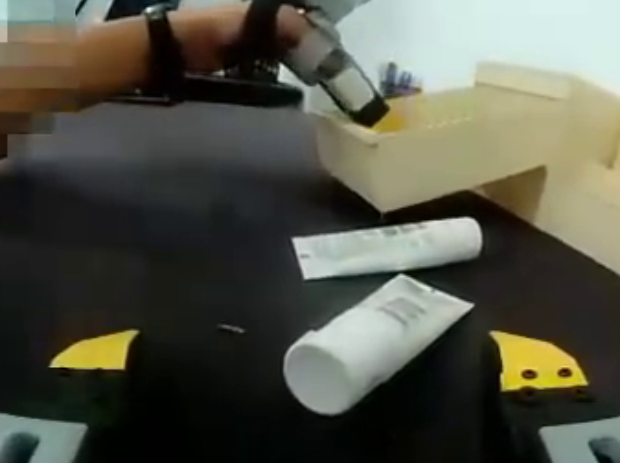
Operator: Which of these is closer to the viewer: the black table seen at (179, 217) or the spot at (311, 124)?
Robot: black table seen at (179, 217)
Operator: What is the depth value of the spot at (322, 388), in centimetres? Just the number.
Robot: 11.7
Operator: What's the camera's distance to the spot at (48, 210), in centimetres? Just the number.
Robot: 21.2
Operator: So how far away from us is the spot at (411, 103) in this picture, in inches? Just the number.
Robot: 14.5
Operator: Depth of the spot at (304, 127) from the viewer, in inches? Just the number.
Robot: 24.9
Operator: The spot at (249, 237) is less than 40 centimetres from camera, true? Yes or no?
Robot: Yes
